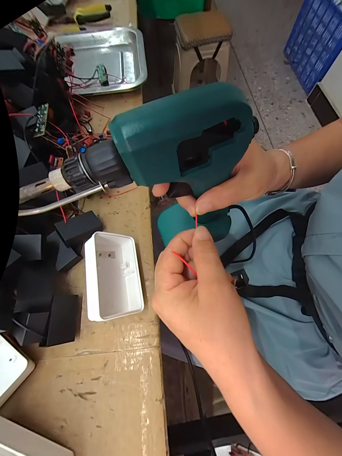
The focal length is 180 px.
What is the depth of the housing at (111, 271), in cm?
21.2
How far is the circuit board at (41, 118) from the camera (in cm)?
22.8
